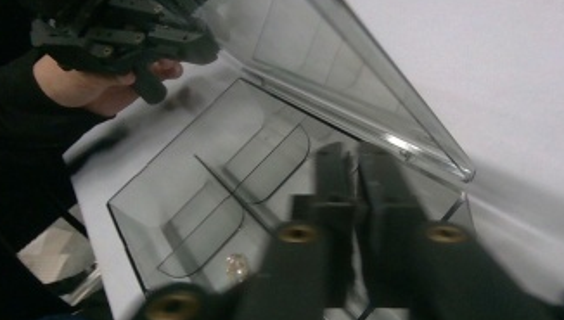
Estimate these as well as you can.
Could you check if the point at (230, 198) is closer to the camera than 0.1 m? no
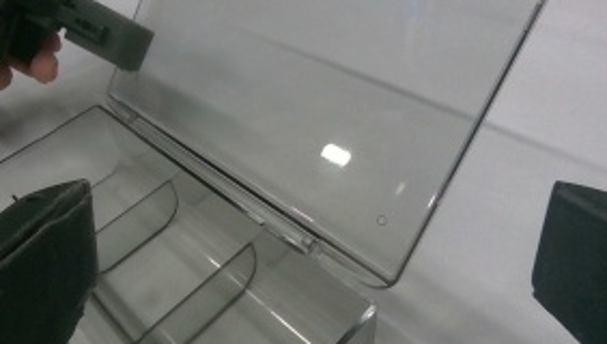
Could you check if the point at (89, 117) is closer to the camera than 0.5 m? yes
